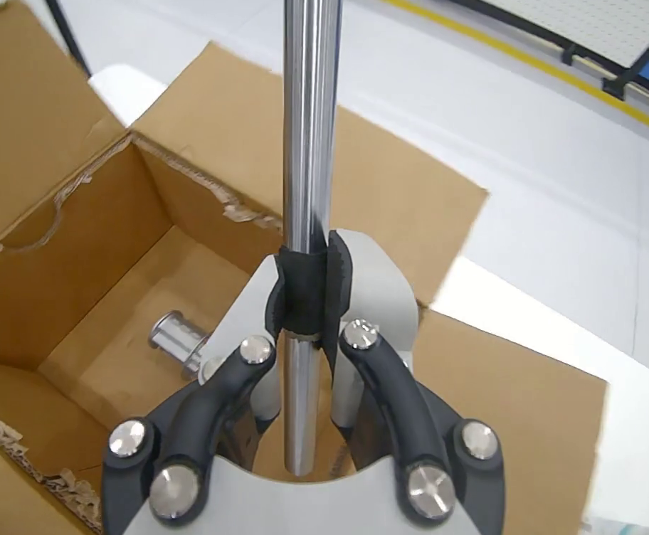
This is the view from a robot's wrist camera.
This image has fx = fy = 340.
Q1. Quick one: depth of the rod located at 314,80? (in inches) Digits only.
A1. 3.7

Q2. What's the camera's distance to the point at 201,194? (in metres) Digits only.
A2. 0.314

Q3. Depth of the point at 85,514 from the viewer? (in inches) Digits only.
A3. 7.8

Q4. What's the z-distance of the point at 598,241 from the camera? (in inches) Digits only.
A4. 52.6

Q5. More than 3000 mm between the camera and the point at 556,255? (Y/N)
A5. N

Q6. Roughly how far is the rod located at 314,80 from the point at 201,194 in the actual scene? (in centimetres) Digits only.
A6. 24.9

